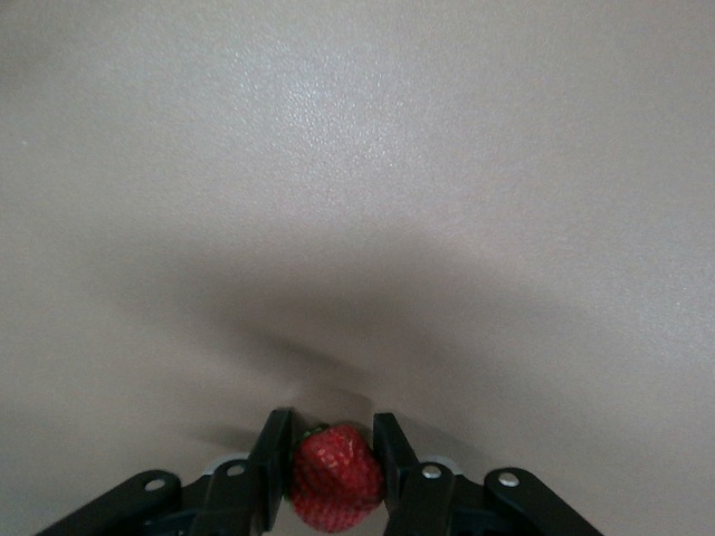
the spot at [321, 413] z distance from camera:
15.5 centimeters
3D dist the spot at [469, 303] to the spot at [418, 200]:
4.0 centimeters
the spot at [356, 450] / the spot at [556, 424] distance:
7.6 centimeters
depth of the spot at [418, 200]:
14.5 centimeters
real distance the spot at [641, 101] to the spot at [321, 413]:
15.3 centimeters
